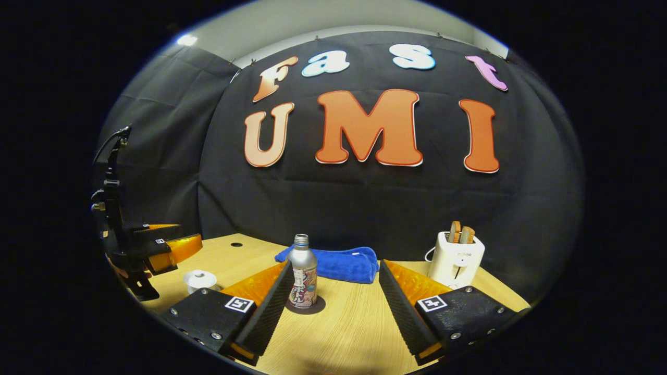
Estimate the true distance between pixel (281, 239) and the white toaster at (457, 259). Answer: 24.3 in
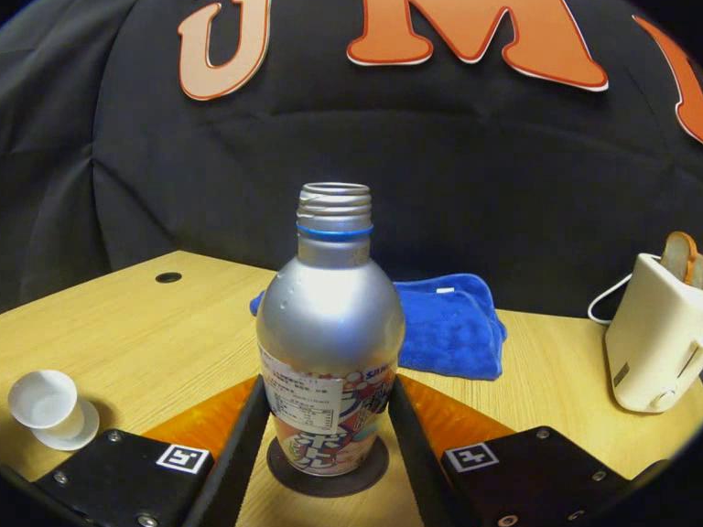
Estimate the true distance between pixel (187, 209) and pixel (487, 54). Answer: 23.5 in
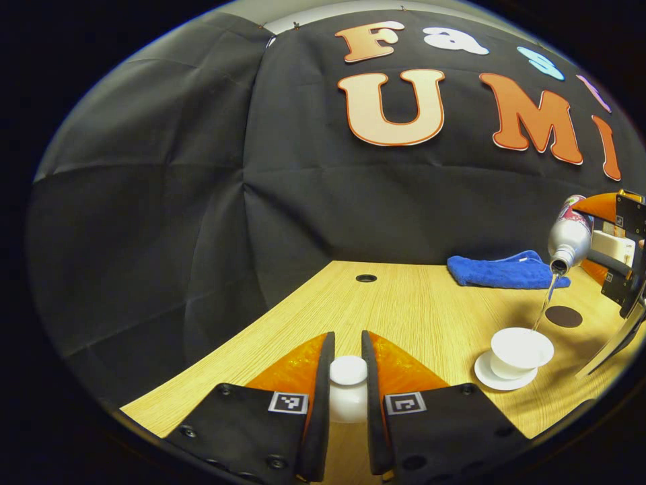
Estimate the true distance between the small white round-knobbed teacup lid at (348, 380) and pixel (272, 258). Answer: 26.0 in
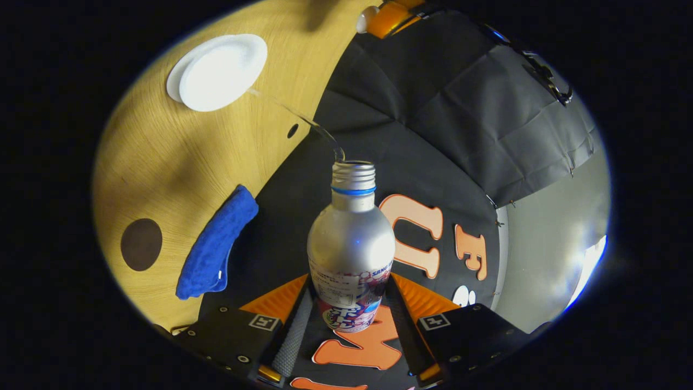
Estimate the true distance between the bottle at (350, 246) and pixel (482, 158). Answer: 40.5 in
